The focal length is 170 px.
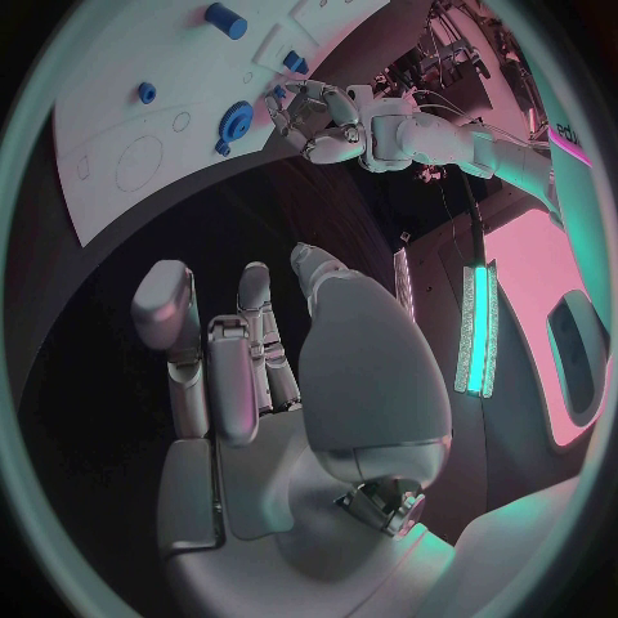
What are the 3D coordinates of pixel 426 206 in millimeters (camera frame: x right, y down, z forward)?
(1957, -1285, 2152)

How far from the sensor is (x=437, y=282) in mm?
1797

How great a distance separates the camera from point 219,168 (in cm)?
28.2

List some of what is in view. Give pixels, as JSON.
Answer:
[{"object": "pale panel", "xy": [546, 246]}, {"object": "lit green vertical strip", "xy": [478, 328]}]

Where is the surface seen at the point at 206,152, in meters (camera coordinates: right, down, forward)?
(-0.150, -0.191, 0.200)

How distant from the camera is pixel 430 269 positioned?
1.987 metres

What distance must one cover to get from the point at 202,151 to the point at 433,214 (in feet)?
10.441

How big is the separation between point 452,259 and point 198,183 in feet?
8.712

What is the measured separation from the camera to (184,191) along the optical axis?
22.6 centimetres

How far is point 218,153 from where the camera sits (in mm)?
225

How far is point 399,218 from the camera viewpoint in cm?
243.6

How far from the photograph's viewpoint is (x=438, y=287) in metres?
1.741

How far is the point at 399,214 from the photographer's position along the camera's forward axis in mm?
2394
